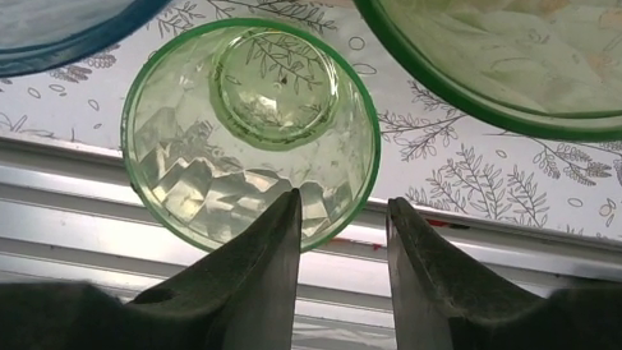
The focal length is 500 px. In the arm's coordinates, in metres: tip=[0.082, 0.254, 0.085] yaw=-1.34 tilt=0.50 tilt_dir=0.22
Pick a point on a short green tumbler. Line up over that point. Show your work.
Short green tumbler: pixel (253, 132)
Where the gripper would land: (344, 206)
Offset right in the image ~ -0.034 m
Offset up in the image ~ 0.010 m
Image right, in the arm's axes = (cos(yaw), sin(yaw)) = (cos(-1.34), sin(-1.34)) = (0.229, -0.973)
Image up, in the arm's axes = (-sin(yaw), cos(yaw)) = (0.973, 0.229)
Move = offset right * image right + offset up * image up = -0.034 * (0.229, -0.973) + 0.010 * (0.973, 0.229) = (0.002, 0.035) m
New position = tip + move = (0.082, 0.254) + (0.002, 0.035) = (0.084, 0.289) m
Distance to move = sqrt(0.002**2 + 0.035**2) = 0.035 m
Lined up to begin with (within 0.02 m)? 0.035 >= 0.02, so no
